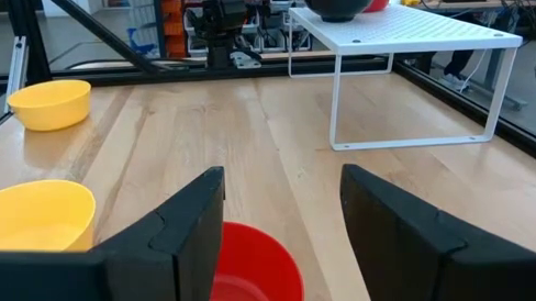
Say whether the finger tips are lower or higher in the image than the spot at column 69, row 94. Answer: lower
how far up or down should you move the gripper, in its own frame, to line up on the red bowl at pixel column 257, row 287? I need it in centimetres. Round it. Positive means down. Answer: 15
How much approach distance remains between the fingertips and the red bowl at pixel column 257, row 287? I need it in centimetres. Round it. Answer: 11
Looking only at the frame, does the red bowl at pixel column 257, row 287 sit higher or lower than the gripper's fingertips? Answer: lower
